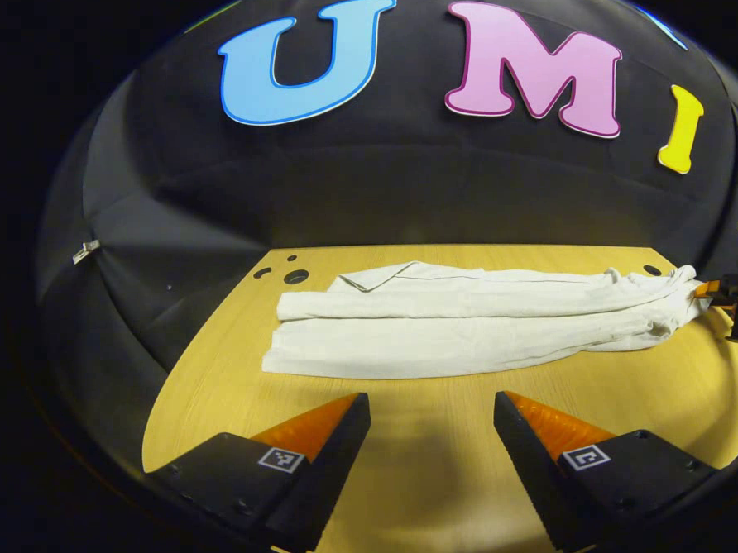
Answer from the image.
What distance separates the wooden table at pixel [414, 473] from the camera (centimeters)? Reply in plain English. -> The distance between the lens and the wooden table at pixel [414, 473] is 17.8 centimeters.
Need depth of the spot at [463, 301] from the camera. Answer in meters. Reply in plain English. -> From the viewpoint of this photo, the spot at [463, 301] is 0.383 meters away.
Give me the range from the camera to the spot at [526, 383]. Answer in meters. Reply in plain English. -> The camera is separated from the spot at [526, 383] by 0.240 meters.
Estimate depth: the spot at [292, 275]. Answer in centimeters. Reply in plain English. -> The estimated depth of the spot at [292, 275] from the camera is 53.9 centimeters.
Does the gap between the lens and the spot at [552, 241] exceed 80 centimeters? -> no
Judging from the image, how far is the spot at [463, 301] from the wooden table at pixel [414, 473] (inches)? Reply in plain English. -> The direct distance between the spot at [463, 301] and the wooden table at pixel [414, 473] works out to 11.3 inches.
